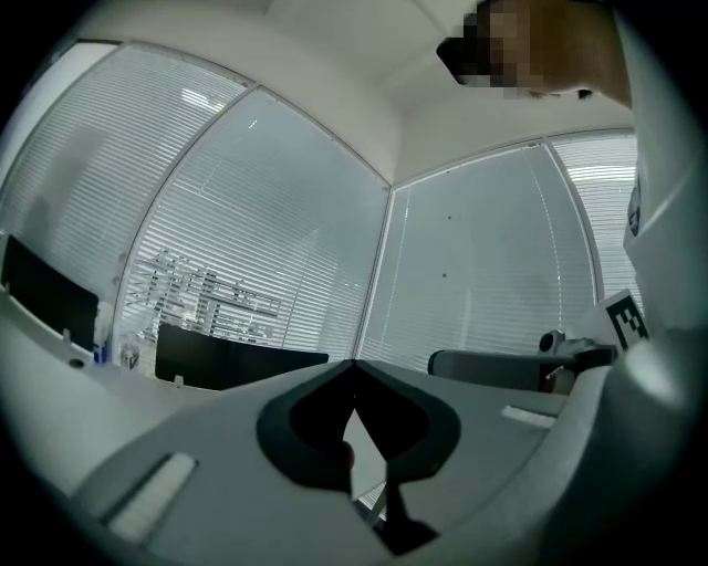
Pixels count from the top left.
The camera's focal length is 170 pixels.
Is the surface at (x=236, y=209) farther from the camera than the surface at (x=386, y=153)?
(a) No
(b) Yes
a
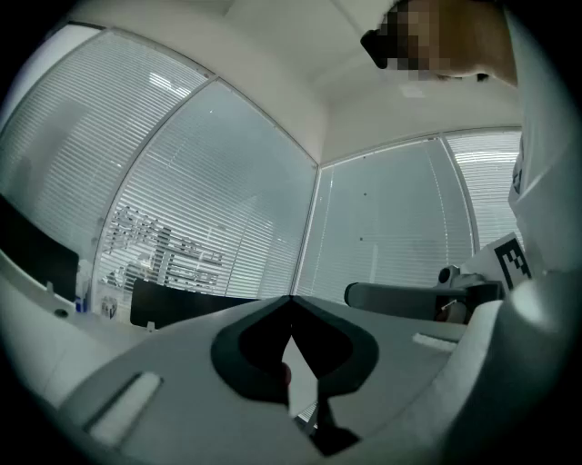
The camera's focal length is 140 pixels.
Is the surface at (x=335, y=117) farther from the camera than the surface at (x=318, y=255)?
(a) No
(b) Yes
b
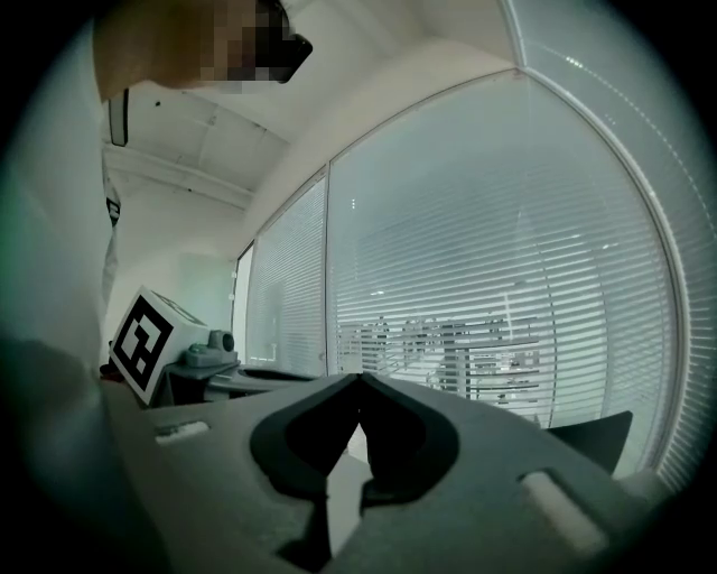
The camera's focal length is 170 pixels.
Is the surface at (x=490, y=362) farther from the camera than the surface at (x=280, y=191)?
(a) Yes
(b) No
b
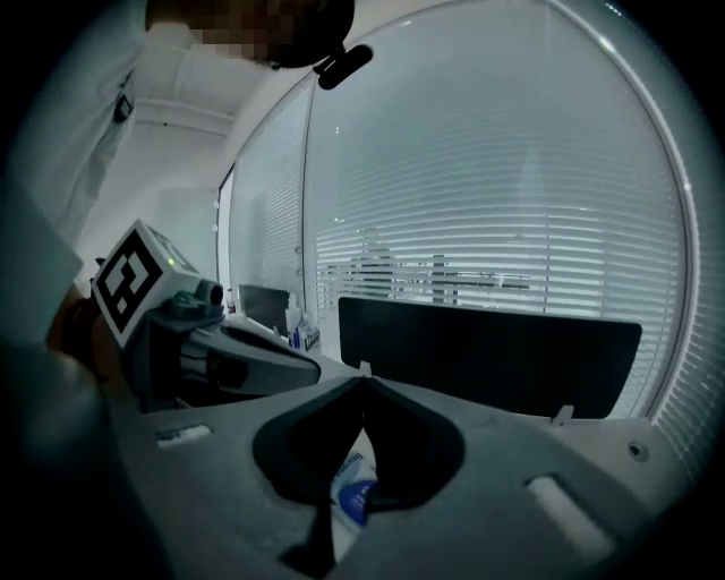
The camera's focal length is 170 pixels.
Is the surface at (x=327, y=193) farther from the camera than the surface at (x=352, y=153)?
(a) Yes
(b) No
a
